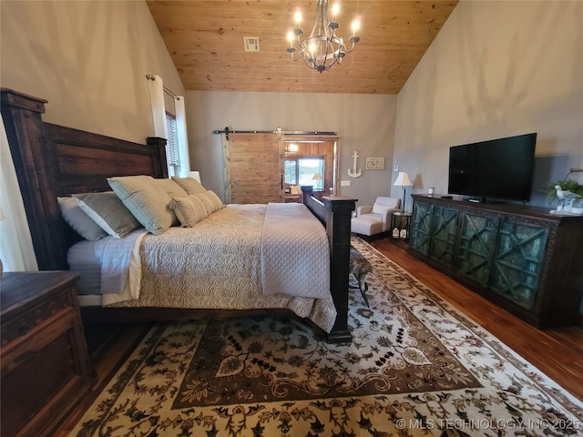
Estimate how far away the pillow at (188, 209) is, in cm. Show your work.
Opposite edges: (174, 197), (192, 227)
Physical span ≈ 28.5 cm
Span in the image = √((192 - 174)² + (227 - 197)²) = 35 px
Focal length ≈ 230 px
Depth = focal length · physical span / span in the image = 230 · 28.5 / 35 = 187.3 cm
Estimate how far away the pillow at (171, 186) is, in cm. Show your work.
Opposite edges: (155, 179), (188, 195)
Physical span ≈ 36.6 cm
Span in the image = √((188 - 155)² + (195 - 179)²) = 37 px
Depth = focal length · physical span / span in the image = 230 · 36.6 / 37 = 227.5 cm
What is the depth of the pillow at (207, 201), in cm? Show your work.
Opposite edges: (189, 195), (222, 207)
Physical span ≈ 38.7 cm
Span in the image = √((222 - 189)² + (207 - 195)²) = 35 px
Depth = focal length · physical span / span in the image = 230 · 38.7 / 35 = 254.3 cm
